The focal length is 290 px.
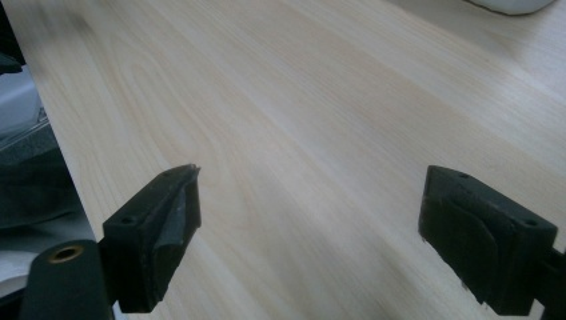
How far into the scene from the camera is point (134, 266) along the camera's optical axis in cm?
6.4

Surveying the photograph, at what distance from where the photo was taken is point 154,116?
0.183 meters

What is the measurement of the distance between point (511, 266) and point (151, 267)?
8.1cm

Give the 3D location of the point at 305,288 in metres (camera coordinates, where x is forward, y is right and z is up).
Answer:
(0.123, 0.010, -0.055)

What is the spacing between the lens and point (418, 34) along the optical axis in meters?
0.196

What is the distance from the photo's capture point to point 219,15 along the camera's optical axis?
0.763 feet

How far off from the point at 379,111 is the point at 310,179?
59 millimetres

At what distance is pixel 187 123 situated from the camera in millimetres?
177

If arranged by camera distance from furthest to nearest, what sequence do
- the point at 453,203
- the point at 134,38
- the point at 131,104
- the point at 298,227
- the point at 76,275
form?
1. the point at 134,38
2. the point at 131,104
3. the point at 298,227
4. the point at 453,203
5. the point at 76,275

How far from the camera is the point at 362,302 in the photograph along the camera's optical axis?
118 mm

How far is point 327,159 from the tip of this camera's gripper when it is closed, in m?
0.045

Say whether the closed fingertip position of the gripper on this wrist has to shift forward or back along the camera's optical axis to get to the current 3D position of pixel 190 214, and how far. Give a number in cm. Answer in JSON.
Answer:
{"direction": "back", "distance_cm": 2.1}

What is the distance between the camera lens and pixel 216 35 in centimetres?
21.9

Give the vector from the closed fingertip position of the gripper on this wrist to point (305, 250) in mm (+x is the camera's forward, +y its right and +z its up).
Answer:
(19, 1, -34)

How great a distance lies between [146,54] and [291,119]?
0.130 metres

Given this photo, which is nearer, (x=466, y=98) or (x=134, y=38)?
(x=466, y=98)

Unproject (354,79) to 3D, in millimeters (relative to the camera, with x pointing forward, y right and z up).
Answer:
(181, 45, 50)

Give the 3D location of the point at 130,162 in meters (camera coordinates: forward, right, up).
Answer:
(0.167, -0.088, -0.001)

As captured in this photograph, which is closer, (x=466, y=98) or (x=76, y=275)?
(x=76, y=275)

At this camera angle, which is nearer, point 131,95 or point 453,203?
point 453,203

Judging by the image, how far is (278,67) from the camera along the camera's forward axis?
19.4 centimetres

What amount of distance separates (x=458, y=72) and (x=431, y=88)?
0.072 feet

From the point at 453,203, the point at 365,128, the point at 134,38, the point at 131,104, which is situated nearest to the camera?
the point at 453,203

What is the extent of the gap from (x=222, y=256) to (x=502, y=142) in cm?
15.2

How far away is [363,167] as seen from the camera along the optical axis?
15.0 cm

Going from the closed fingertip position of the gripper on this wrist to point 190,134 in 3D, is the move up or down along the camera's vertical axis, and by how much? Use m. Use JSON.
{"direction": "up", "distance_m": 0.022}
